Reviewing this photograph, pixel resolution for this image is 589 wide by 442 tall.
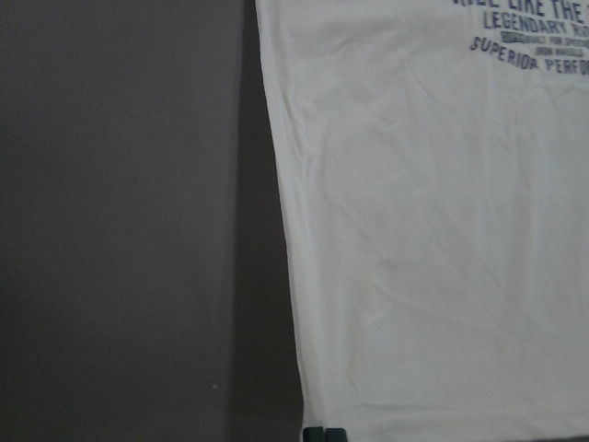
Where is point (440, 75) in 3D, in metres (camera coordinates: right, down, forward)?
(0.093, -0.094, 0.273)

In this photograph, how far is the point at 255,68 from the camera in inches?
10.01

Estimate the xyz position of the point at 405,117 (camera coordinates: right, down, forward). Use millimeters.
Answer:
(67, -65, 262)

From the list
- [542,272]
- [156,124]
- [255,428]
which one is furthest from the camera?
[542,272]

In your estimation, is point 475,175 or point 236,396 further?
point 475,175

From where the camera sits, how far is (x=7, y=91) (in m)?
0.226

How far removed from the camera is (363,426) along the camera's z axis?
0.216 metres

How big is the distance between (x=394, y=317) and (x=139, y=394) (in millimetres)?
136

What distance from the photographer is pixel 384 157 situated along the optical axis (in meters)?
0.253

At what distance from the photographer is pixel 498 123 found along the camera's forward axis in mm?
273

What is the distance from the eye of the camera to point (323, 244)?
0.232 m

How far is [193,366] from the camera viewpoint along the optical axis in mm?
213

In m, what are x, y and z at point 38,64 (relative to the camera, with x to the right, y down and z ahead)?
(-0.140, -0.086, 0.232)

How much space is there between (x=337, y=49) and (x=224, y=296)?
0.530ft

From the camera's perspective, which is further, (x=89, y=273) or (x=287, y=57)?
(x=287, y=57)

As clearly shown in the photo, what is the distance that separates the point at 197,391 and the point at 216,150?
127mm

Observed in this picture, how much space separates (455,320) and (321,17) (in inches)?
7.69

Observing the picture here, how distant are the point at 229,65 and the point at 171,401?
0.608ft

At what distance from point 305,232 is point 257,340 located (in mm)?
61

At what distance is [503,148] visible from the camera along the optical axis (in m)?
0.271

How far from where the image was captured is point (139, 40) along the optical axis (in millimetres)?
245

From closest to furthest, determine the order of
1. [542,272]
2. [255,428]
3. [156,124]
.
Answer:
[255,428], [156,124], [542,272]

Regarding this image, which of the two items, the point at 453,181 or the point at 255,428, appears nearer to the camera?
the point at 255,428
